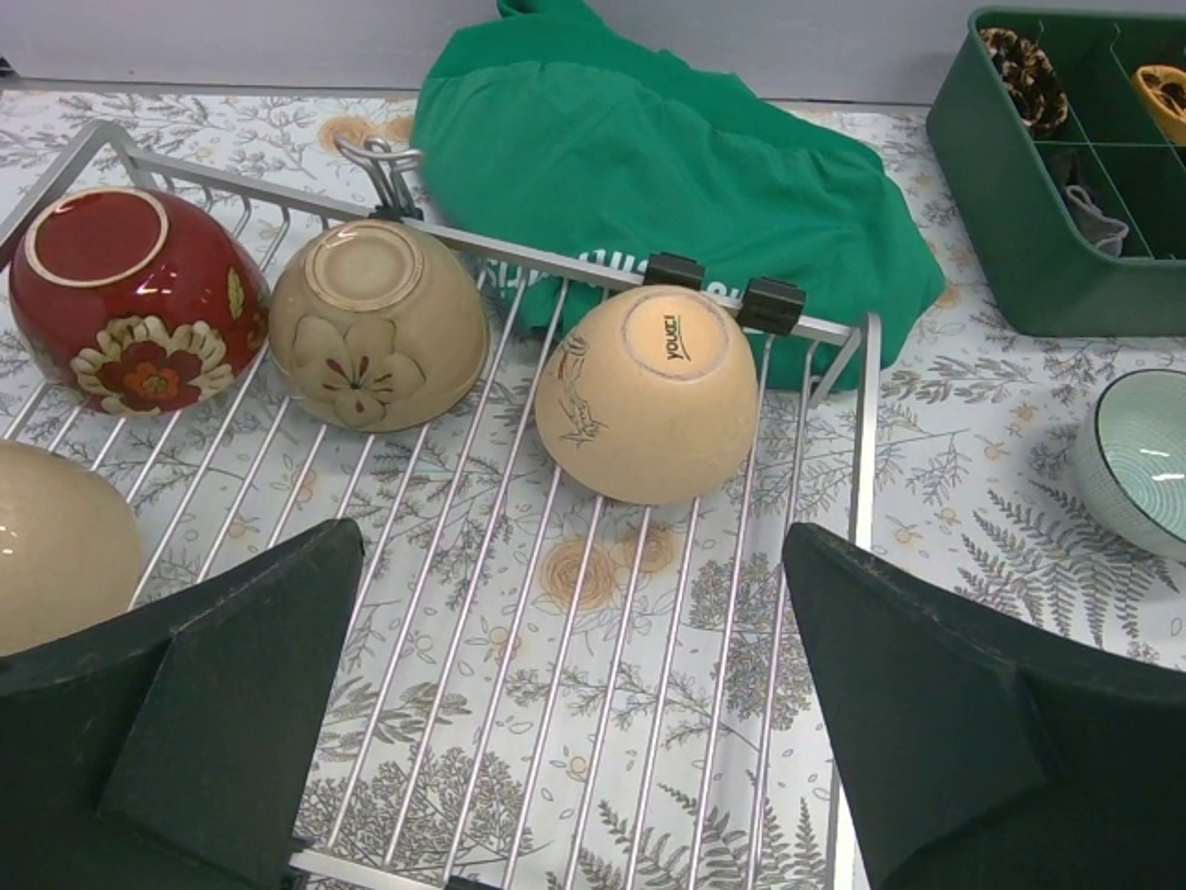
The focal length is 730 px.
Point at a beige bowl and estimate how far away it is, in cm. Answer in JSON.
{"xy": [649, 388], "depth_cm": 31.2}
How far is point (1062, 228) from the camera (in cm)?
41.7
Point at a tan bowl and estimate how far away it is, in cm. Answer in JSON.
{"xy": [377, 323], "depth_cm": 32.3}
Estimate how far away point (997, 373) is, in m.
0.47
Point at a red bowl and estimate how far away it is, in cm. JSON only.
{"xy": [138, 310], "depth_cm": 31.5}
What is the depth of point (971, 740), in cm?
8.1
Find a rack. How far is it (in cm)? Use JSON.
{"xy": [134, 453], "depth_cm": 38.9}
